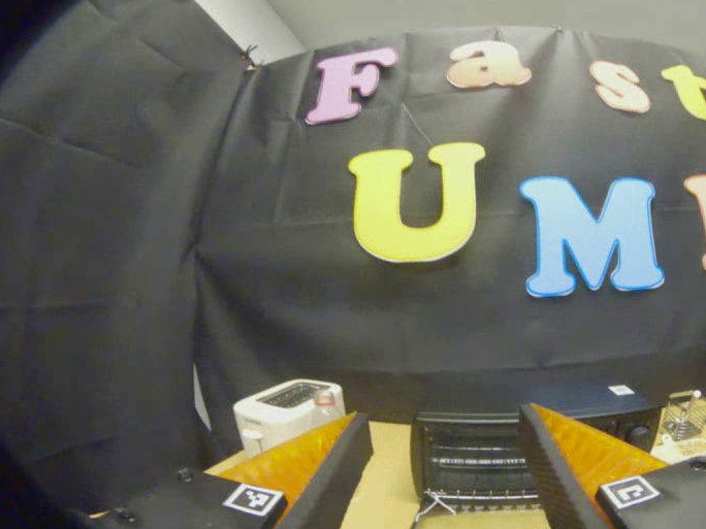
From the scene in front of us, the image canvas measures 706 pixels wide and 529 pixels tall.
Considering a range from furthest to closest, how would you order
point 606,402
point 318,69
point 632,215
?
point 318,69
point 632,215
point 606,402

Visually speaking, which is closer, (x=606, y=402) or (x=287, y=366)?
(x=606, y=402)

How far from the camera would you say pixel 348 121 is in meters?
0.970

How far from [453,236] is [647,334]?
0.556 meters

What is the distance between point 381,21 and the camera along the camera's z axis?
190.1 centimetres

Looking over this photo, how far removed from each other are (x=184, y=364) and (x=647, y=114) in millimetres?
1657

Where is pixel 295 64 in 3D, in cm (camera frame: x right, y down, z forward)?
(-30.3, -94.4, 115.5)

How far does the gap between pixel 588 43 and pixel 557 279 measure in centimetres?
103.9

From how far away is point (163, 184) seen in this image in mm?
891

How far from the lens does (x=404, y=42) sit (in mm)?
1000

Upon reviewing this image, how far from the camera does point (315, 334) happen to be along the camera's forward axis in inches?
33.79

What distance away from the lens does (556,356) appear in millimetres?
613

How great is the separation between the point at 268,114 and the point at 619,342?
1372 mm

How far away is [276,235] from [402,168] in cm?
41.4

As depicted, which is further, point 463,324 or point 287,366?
point 287,366

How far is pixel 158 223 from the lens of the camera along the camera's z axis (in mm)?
874

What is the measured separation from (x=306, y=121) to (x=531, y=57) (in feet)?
2.666

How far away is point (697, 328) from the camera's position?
0.455 metres

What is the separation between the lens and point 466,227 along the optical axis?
0.748m

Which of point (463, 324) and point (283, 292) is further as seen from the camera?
point (283, 292)

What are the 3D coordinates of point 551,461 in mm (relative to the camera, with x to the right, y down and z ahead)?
(61, 77, 78)

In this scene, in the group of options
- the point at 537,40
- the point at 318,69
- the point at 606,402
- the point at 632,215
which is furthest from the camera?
the point at 318,69

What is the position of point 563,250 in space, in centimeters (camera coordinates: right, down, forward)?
(47.8, -3.9, 64.8)
